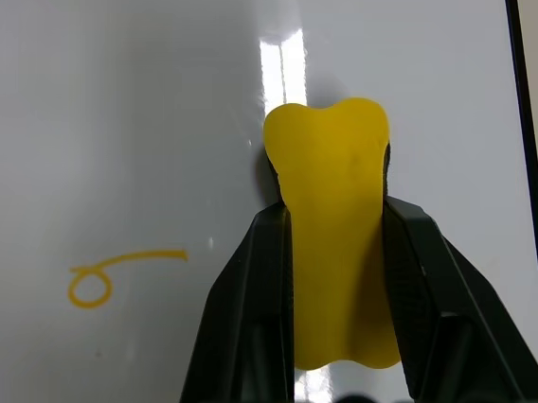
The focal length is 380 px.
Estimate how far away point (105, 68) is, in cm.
11.7
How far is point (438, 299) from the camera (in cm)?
6.3
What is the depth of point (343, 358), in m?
0.091
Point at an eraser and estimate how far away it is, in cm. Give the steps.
Pixel: (335, 228)
Edges: (325, 108), (337, 360)
Size in pixels = sqrt((337 - 325)^2 + (360 - 108)^2) = 252 px
Real size ≈ 6.2 cm
Distance from the camera = focal length * real size / size in pixels = 380 * 6.2 / 252 = 9.3 cm
